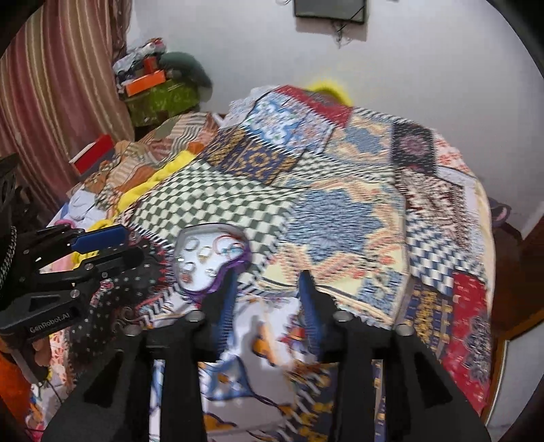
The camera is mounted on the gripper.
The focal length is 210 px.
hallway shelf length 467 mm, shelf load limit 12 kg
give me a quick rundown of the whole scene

A patchwork-style cloth with checks and florals covers a surface, with a round metallic-looking dish on it. Black gripper parts come in from the left and bottom edges. Behind it there's a pale wall, a curtain on the left and a pile of assorted items in the back left corner.

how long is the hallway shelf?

The hallway shelf is 467 mm long.

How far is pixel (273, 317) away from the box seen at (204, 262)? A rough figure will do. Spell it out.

Four inches.

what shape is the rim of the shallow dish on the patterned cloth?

Round

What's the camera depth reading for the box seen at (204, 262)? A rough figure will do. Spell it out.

Ten inches.

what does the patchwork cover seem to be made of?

Fabric

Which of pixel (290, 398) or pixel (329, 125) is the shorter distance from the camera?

Pixel (290, 398).

